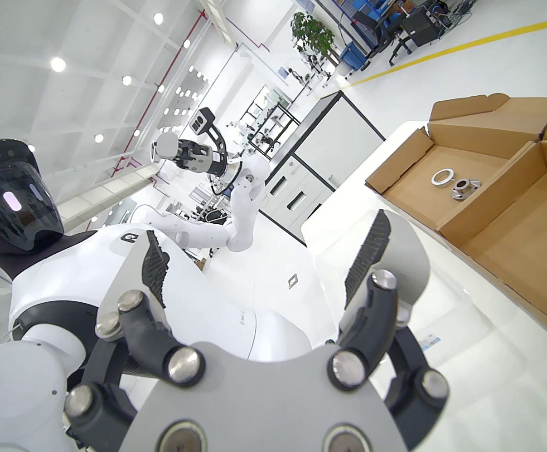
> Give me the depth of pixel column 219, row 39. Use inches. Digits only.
208.8
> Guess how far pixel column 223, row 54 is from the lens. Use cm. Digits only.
538.2
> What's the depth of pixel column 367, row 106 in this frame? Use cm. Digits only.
314.0
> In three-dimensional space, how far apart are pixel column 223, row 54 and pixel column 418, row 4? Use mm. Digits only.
4561
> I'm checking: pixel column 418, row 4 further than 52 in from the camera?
yes
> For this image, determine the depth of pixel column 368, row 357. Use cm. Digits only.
6.0
